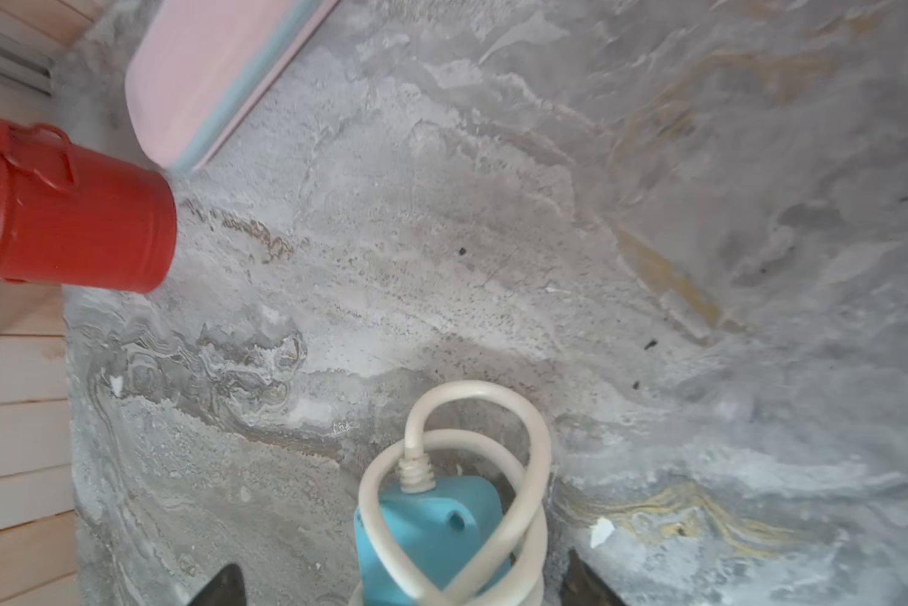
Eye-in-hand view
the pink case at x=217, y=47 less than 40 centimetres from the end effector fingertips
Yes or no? Yes
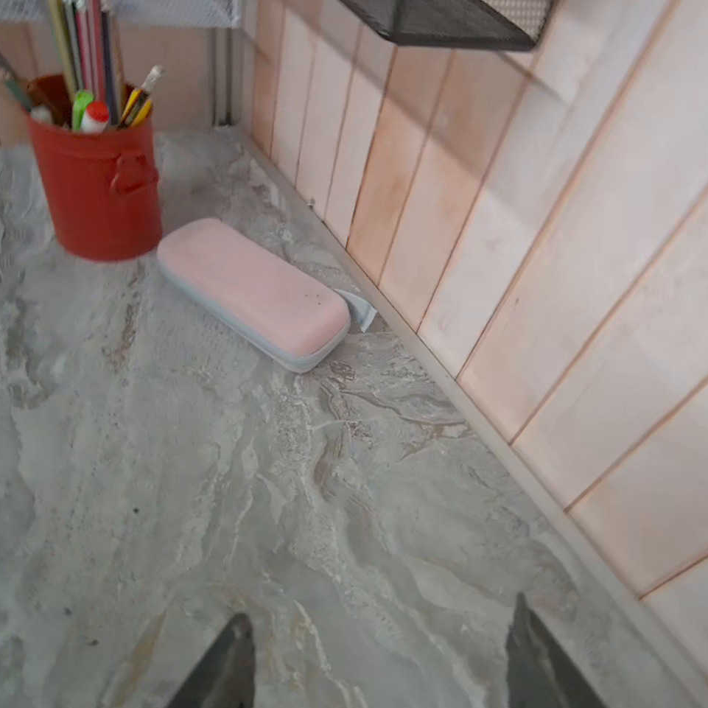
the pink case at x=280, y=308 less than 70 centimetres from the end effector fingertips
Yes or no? Yes
